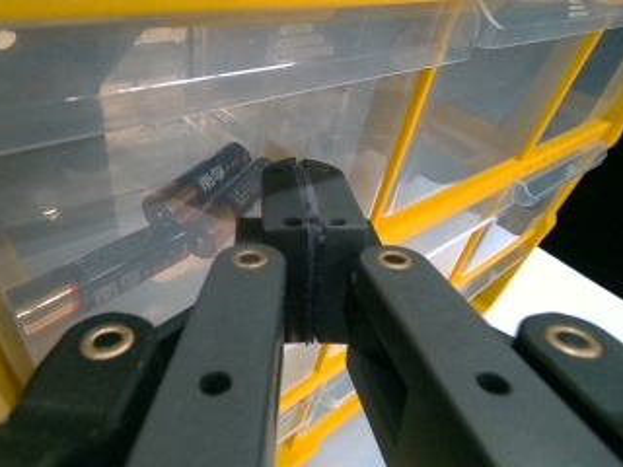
Guess how far the spot at (378,181) is from the lens. Give it in metres. No need to be exact. Leave out the unit.

0.16

how far away is the spot at (207,431) from the camera in this shot
Give it in metres. No need to be exact. Leave out the unit.

0.05

How far does the spot at (339,251) lie from the point of view of this shot, in metres? No need to be exact. Leave out the unit.

0.10

hey which is further back, the spot at (458,154) or the spot at (409,61)

spot at (458,154)

Is it the spot at (203,345) or the spot at (403,148) that's closer to the camera?

spot at (203,345)

